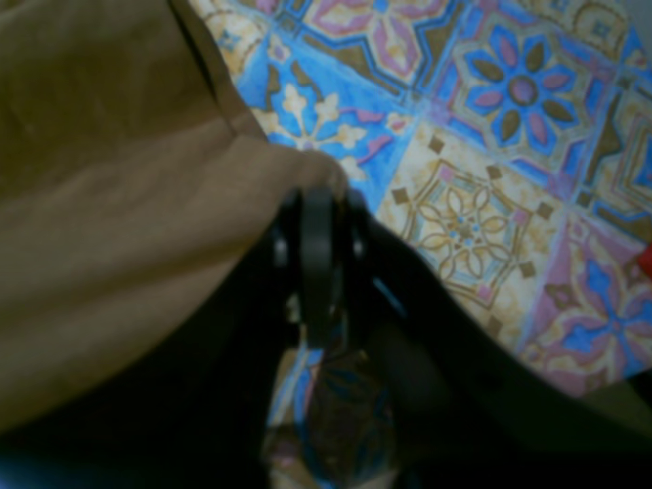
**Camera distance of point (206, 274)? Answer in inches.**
6.1 in

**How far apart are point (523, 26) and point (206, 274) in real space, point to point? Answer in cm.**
22.4 cm

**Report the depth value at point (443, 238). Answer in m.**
0.186 m

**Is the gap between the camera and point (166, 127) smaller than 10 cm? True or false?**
false

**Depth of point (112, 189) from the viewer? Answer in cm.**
16.0 cm

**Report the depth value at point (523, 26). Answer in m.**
0.215 m

